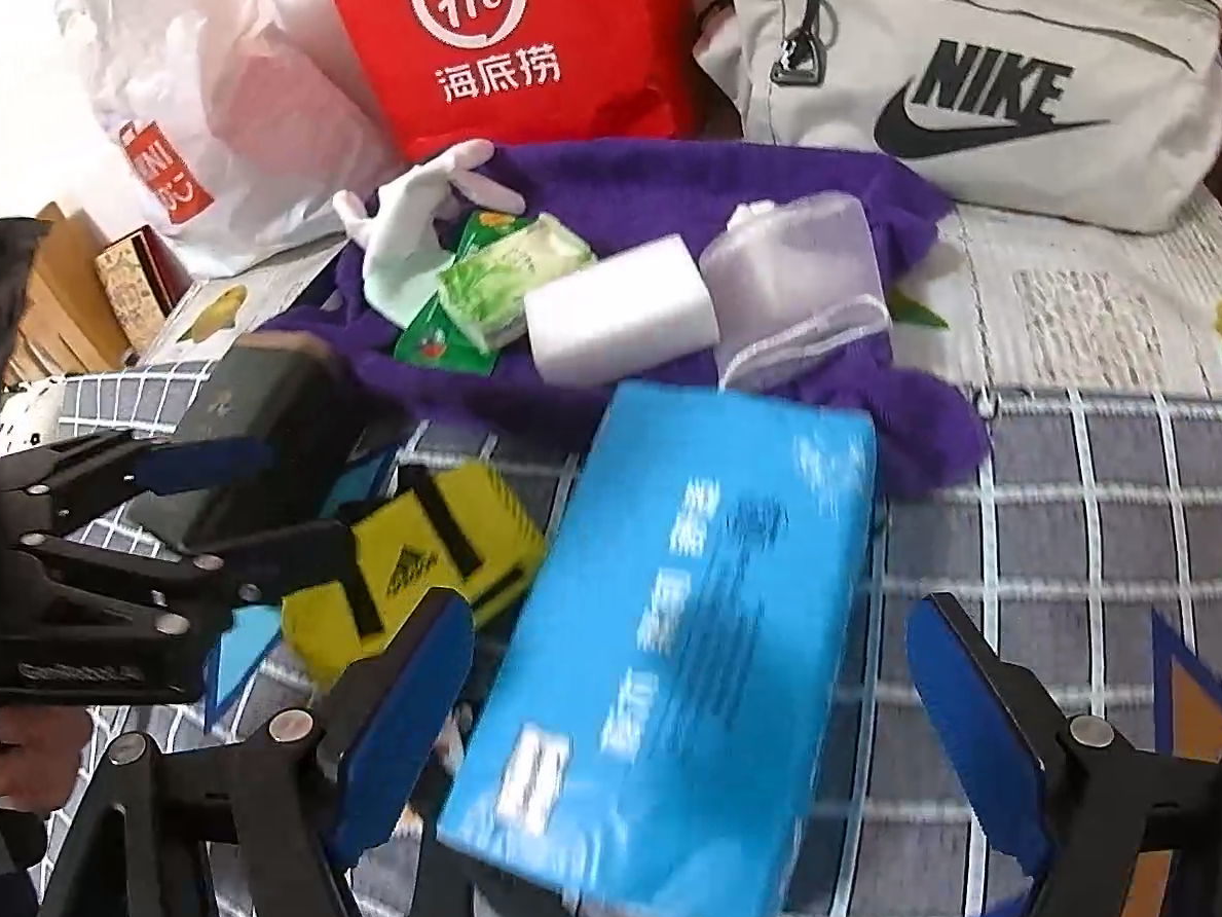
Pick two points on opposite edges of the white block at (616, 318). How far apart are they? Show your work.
Actual size: about 8.0 cm
Edges: (531, 350), (705, 285)
Size in the image = sqrt((705 - 531)^2 + (350 - 285)^2) = 186 px
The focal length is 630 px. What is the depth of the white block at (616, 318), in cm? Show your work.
Distance from the camera = focal length * actual size / size in the image = 630 * 8.0 / 186 = 27.1 cm
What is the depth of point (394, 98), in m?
0.39
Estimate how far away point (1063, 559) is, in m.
0.20
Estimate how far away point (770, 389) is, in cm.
26.0
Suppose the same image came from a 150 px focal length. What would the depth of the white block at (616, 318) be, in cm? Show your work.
Distance from the camera = focal length * actual size / size in the image = 150 * 8.0 / 186 = 6.5 cm
